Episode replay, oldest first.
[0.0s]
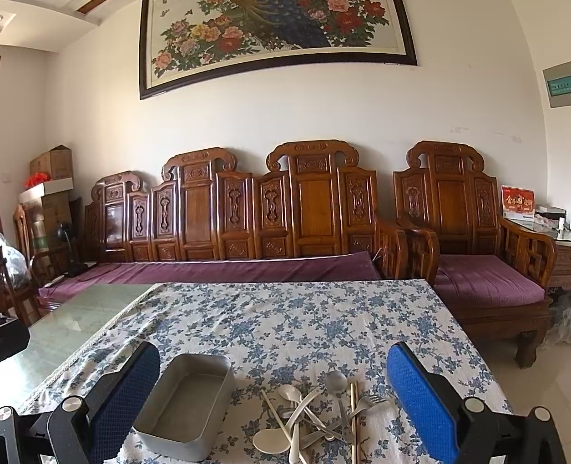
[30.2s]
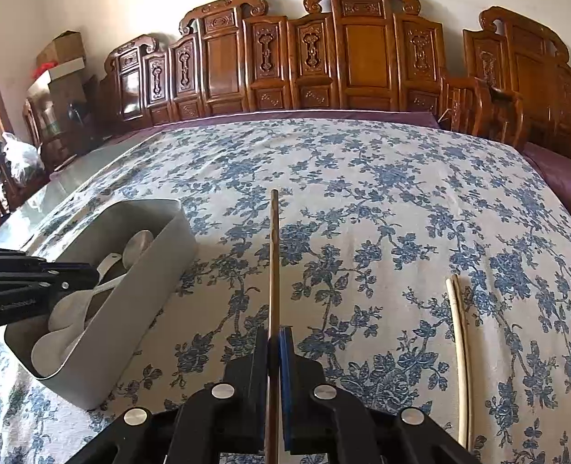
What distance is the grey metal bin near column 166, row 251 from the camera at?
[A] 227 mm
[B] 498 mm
[A] 227 mm
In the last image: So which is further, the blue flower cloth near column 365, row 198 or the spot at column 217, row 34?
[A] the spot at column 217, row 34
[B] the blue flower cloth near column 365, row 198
[A] the spot at column 217, row 34
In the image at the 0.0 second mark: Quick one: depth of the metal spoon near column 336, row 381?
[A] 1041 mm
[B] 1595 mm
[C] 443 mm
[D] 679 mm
[C] 443 mm
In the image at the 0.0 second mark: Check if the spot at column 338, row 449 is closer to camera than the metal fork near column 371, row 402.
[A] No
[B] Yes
[B] Yes
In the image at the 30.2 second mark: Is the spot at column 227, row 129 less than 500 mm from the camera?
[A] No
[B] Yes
[A] No
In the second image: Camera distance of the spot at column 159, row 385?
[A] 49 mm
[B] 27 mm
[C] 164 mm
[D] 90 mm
[C] 164 mm
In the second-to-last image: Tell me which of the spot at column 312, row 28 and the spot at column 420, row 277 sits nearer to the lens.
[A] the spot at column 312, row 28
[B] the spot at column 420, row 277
[B] the spot at column 420, row 277
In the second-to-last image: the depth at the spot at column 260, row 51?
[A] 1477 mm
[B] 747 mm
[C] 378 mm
[A] 1477 mm
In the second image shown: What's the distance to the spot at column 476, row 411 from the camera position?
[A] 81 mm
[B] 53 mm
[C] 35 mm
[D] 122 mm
[D] 122 mm
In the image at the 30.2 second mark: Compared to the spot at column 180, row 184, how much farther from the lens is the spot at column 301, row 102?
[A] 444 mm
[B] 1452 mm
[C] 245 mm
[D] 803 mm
[D] 803 mm
